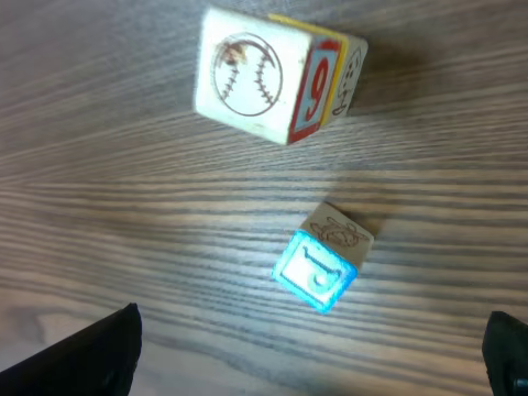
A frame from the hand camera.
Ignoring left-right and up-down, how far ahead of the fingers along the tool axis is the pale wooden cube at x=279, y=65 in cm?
2.2

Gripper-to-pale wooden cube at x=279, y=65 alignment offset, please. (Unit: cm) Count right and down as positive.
-0.8, -6.4

